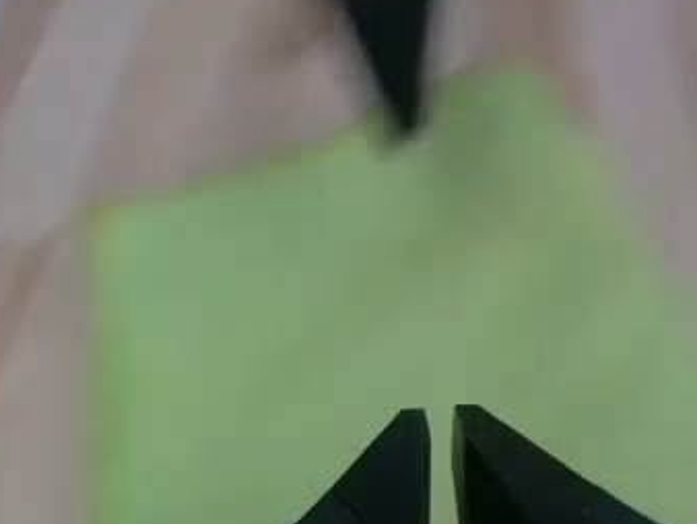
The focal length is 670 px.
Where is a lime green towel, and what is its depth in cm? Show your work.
Location: (370, 279)
Edge pixels: (94, 438), (681, 301)
Apparent size = √((681 - 94)² + (438 - 301)²) = 603 px
Physical size ≈ 16.2 cm
Depth = focal length · physical size / apparent size = 670 · 16.2 / 603 = 18.0 cm
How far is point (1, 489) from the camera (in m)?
0.179
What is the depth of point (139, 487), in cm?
17.1
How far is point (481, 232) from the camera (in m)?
0.198
